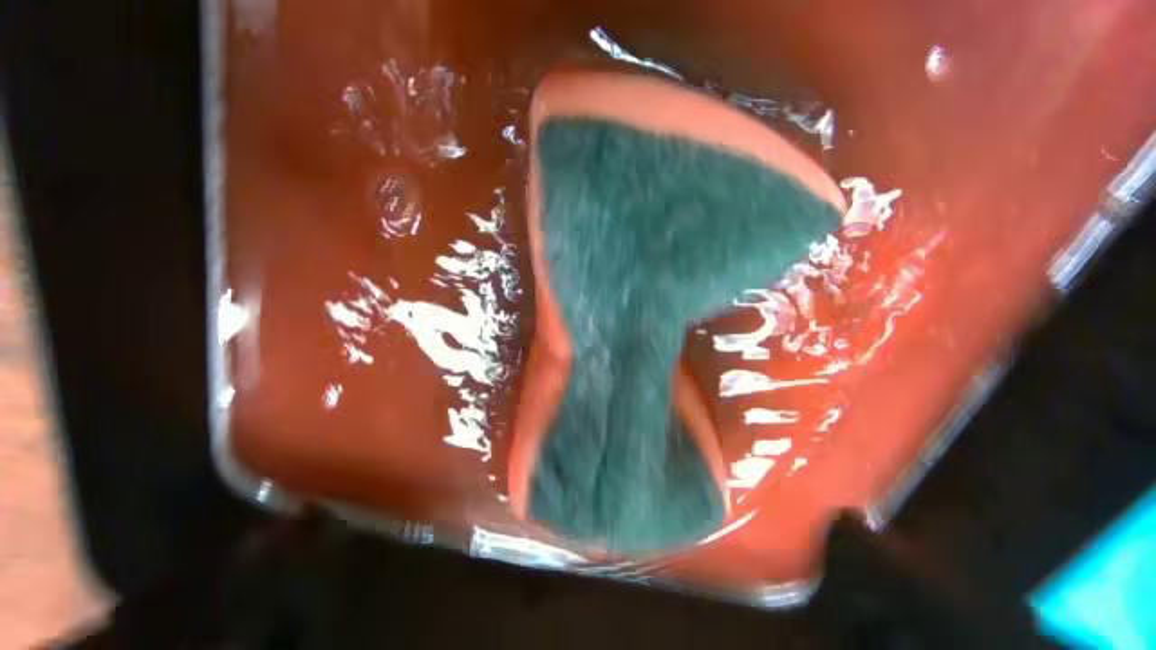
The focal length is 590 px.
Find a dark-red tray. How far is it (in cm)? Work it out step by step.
Position in the image: (344, 215)
Endpoints: (210, 304), (1039, 304)
Apparent span = 1039 - 210 = 829 px
Physical span ≈ 18.3 cm
Depth = focal length · physical span / apparent span = 590 · 18.3 / 829 = 13.0 cm
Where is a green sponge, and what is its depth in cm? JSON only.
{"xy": [660, 343], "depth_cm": 10.6}
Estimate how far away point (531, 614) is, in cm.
15.7
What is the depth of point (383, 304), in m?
0.131
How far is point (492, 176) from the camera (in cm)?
11.6
